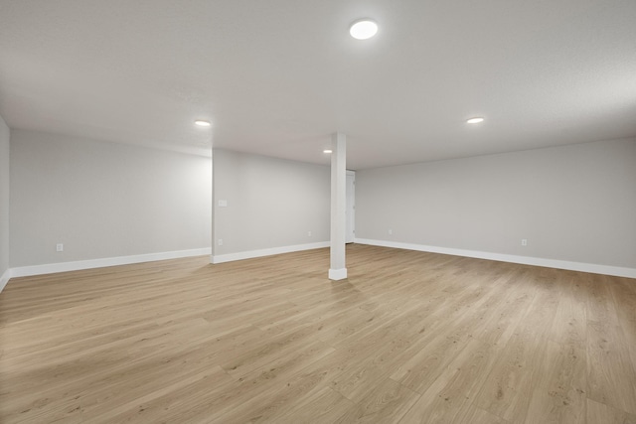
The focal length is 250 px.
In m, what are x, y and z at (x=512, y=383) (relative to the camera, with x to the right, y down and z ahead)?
(1.35, 1.19, 1.75)

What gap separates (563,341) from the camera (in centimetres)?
234

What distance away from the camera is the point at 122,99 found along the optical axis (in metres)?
2.97

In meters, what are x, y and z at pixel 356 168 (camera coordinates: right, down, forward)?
(1.22, -1.39, 8.04)

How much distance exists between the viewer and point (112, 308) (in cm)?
303

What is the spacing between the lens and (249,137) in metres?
4.60

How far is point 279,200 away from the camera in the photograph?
6.69 m

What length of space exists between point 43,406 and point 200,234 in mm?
5021

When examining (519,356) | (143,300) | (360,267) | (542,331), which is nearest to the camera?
(519,356)

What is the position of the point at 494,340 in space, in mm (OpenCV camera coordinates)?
(1641, 1193, 2350)

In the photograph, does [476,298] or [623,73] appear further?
[476,298]

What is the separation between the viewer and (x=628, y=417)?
1.48 m

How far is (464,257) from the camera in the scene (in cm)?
614

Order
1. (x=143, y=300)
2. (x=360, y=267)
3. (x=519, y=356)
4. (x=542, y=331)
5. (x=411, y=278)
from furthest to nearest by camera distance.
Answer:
(x=360, y=267)
(x=411, y=278)
(x=143, y=300)
(x=542, y=331)
(x=519, y=356)

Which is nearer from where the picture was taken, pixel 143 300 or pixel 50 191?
pixel 143 300

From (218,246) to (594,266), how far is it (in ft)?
24.4

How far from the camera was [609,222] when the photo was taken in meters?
4.63

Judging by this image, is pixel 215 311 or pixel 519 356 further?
pixel 215 311

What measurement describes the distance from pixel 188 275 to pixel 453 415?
4.29 metres

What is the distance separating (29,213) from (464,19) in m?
6.54

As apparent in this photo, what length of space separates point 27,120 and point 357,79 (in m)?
4.81

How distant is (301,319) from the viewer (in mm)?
2744

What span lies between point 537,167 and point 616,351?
433 centimetres
